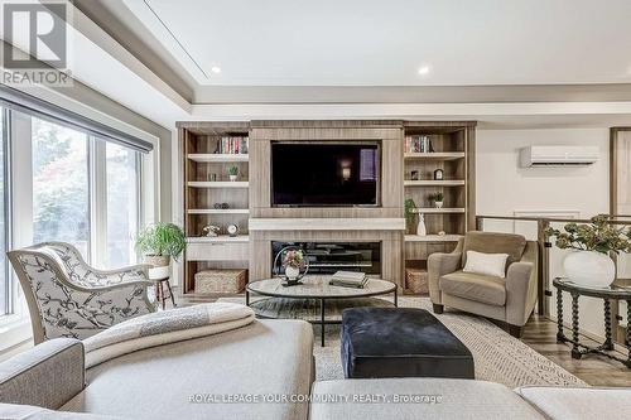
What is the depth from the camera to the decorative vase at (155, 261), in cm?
361.1
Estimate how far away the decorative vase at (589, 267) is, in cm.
244.5
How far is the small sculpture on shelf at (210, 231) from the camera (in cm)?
453.5
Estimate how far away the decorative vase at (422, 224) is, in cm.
440.8
